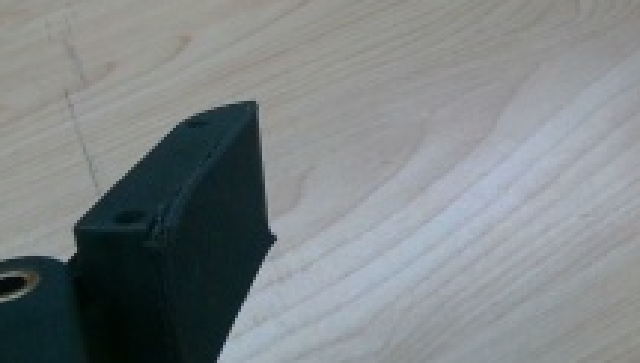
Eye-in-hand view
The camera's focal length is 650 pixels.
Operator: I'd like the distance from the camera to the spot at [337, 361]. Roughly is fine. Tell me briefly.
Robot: Depth: 20 cm.
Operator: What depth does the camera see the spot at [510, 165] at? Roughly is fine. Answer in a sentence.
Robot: That's 23 cm.
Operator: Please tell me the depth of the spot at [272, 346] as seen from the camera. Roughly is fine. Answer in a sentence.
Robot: I'd estimate 21 cm.
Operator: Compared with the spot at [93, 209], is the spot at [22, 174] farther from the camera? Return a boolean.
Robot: True
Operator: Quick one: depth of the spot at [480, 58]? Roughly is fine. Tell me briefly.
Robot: Depth: 27 cm.
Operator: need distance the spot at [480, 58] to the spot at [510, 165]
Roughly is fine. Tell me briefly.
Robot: Best guess: 6 cm.
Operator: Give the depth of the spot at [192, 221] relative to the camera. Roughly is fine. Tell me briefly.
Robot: Around 8 cm.
